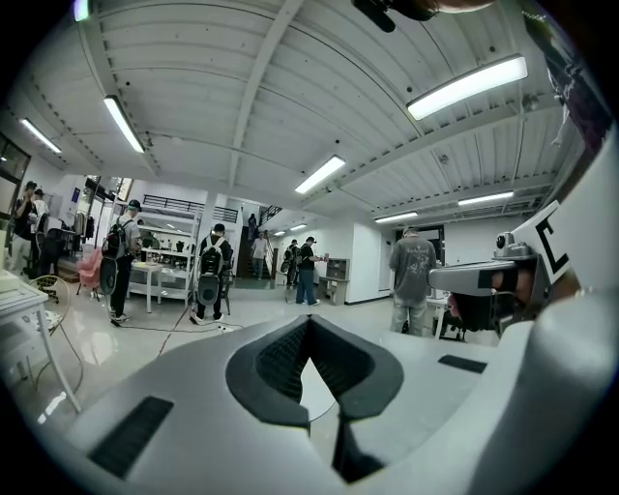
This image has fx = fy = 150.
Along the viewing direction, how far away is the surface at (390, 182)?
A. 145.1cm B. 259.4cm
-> B
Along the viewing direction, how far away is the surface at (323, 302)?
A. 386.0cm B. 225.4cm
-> A
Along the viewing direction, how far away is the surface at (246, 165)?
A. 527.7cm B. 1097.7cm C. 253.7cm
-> C
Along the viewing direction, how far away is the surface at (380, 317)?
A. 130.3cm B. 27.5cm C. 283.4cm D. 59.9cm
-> C
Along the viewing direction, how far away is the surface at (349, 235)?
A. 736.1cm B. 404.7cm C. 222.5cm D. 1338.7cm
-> B
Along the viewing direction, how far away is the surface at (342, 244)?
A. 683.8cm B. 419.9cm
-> B
